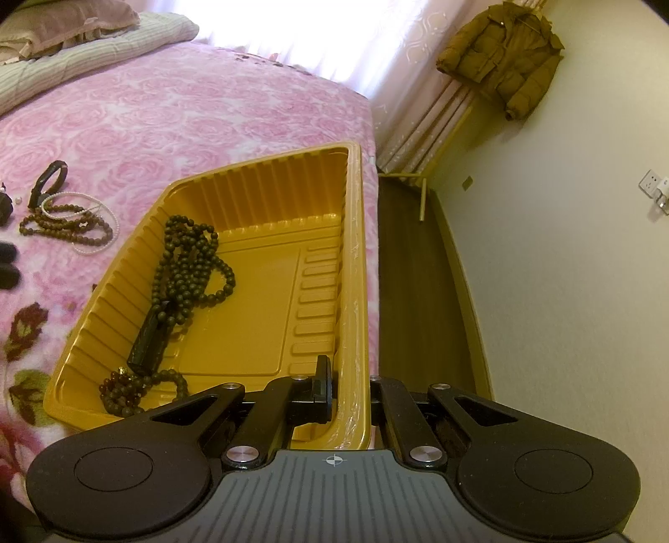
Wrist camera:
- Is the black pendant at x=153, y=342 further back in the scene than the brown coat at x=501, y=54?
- No.
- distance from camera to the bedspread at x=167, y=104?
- 0.511 m.
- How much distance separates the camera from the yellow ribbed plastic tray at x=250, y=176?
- 0.285 m.
